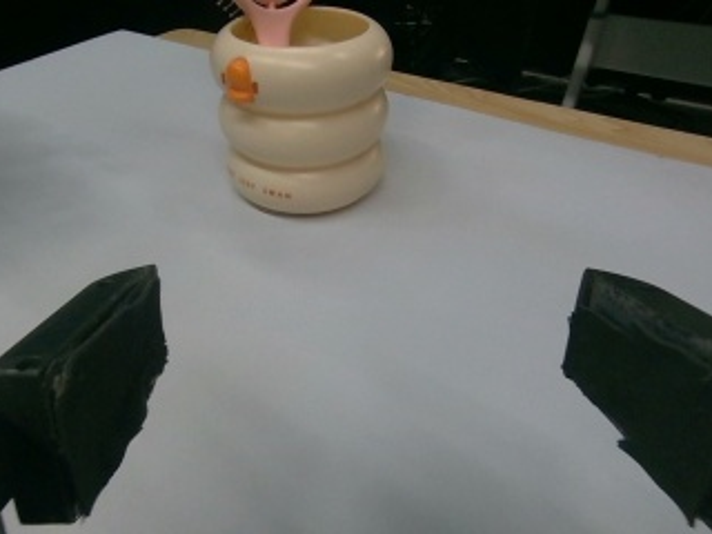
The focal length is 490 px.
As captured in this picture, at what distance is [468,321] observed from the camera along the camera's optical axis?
23.6 cm

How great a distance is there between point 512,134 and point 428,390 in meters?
0.249

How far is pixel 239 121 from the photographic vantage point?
26.1cm

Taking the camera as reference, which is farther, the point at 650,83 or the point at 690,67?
the point at 650,83

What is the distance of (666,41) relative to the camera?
139.8cm

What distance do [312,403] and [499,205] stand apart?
0.588 ft

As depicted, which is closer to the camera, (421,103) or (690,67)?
(421,103)

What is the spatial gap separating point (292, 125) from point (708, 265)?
23.1cm

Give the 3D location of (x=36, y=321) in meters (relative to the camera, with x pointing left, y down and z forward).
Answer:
(0.158, 0.027, 0.226)

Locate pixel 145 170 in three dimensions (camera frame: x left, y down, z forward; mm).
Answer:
(151, -69, 334)

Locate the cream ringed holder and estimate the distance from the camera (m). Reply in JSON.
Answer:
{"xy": [303, 105], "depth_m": 0.246}

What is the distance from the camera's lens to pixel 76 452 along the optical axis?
0.061 m

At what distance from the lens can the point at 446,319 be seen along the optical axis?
0.237m

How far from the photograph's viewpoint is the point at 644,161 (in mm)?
353

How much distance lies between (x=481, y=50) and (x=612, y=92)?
49.3 centimetres

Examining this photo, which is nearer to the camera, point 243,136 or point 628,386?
point 628,386

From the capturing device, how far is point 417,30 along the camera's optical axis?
174.5 cm

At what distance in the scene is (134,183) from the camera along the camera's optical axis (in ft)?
1.053
